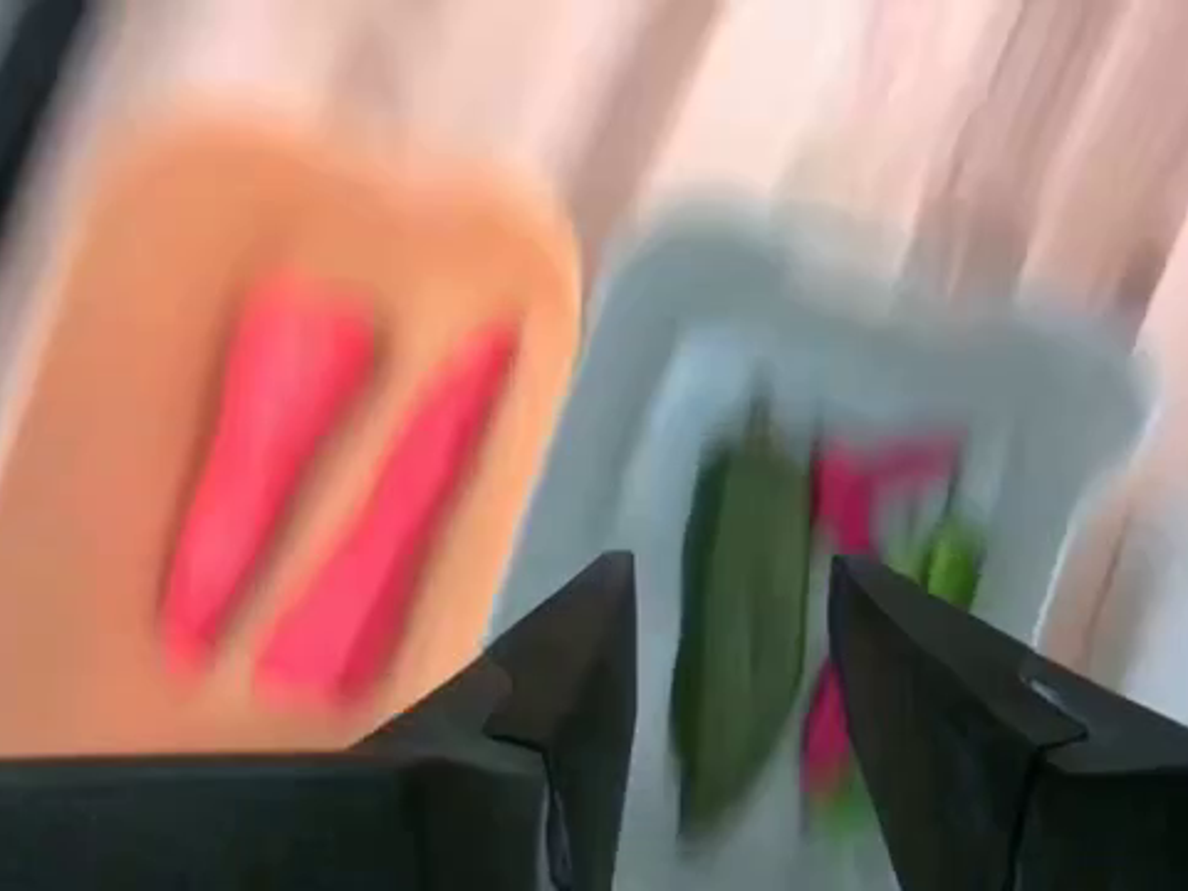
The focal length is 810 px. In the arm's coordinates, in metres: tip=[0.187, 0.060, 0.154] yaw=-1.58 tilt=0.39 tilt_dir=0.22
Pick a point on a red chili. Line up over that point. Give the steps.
Red chili: pixel (340, 629)
Where the gripper would land: (735, 530)
Gap right in the image ≈ -0.126 m
Gap up in the image ≈ -0.032 m
Image right, in the arm's axes = (cos(yaw), sin(yaw)) = (cos(-1.58), sin(-1.58)) = (-0.009, -1.000)
Image up, in the arm's axes = (-sin(yaw), cos(yaw)) = (1.000, -0.009)
Move = gap right * image right + gap up * image up = -0.126 * (-0.009, -1.000) + (-0.032) * (1.000, -0.009) = (-0.031, 0.126) m
New position = tip + move = (0.187, 0.060) + (-0.031, 0.126) = (0.156, 0.186) m
Length of the move = sqrt((-0.031)^2 + 0.126^2) = 0.130 m
Lined up to begin with (within 0.02 m)? 0.130 >= 0.02, so no
